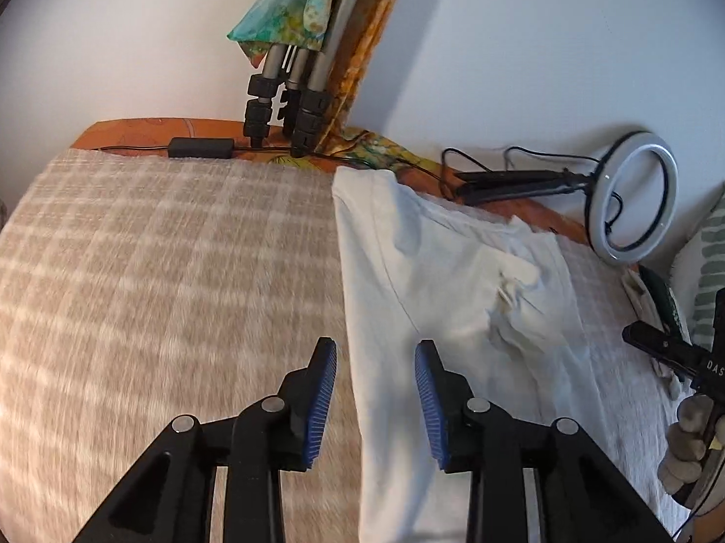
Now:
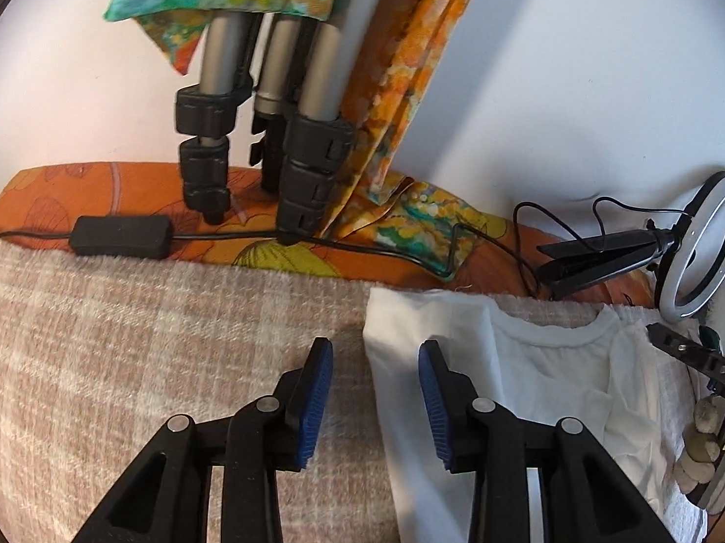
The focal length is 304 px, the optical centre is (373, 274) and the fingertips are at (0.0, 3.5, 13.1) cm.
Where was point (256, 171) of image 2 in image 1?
[279, 126]
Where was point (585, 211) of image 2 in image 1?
[498, 157]
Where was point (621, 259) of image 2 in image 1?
[525, 185]
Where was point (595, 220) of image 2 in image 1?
[507, 163]
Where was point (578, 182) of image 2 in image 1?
[490, 136]
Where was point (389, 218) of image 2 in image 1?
[353, 149]
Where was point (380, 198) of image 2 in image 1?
[347, 135]
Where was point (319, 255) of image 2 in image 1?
[313, 162]
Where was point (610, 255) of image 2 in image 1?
[513, 180]
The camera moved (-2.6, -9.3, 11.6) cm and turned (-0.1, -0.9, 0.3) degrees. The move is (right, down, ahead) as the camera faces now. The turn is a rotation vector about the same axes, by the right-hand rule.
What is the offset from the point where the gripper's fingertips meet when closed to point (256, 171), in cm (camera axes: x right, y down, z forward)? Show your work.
Match in image 1: (279, 126)
Lens distortion: too large to triangulate
Depth by eye: about 15.6 cm
Right of the camera: about -6.6 cm
Down from the camera: about -5.9 cm
Offset = (right, down, depth) - fingertips = (-6.6, -5.9, 15.6) - (0.0, 3.5, 13.1) = (-6.6, -9.4, 2.5) cm
Would closing now pinch that exact spot? no
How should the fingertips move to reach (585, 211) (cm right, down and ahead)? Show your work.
Match in image 1: (498, 157)
Lens distortion: too large to triangulate
Depth by eye: about 23.2 cm
Right of the camera: about 20.2 cm
Down from the camera: about -6.0 cm
Offset = (right, down, depth) - fingertips = (20.2, -6.0, 23.2) - (0.0, 3.5, 13.1) = (20.2, -9.5, 10.1) cm
Would closing now pinch that exact spot? no
